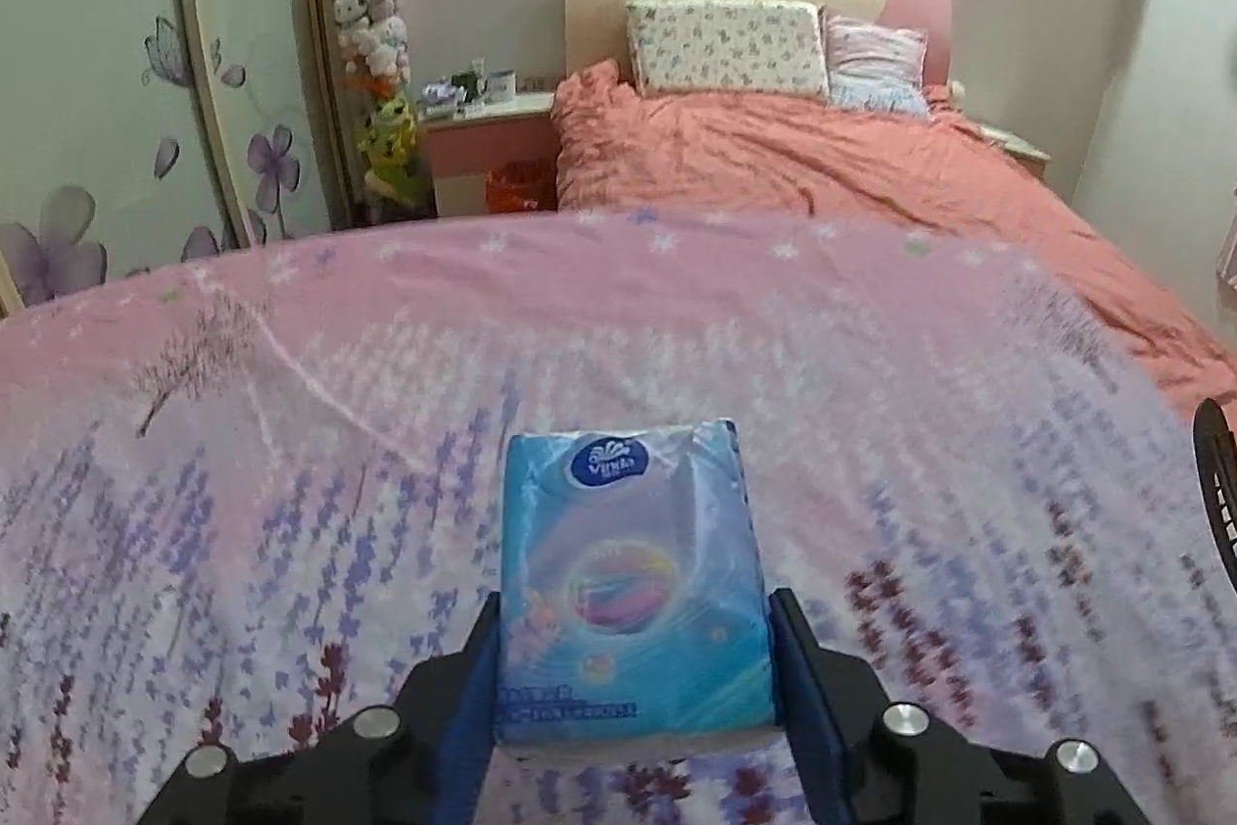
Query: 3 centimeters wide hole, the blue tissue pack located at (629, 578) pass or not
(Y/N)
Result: N
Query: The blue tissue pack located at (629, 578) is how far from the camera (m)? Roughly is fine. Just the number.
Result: 0.11
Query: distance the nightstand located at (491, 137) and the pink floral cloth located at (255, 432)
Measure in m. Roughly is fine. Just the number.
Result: 1.75
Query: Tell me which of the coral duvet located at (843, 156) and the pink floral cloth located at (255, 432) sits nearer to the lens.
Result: pink floral cloth
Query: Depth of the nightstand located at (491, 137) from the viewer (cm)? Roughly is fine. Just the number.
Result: 165
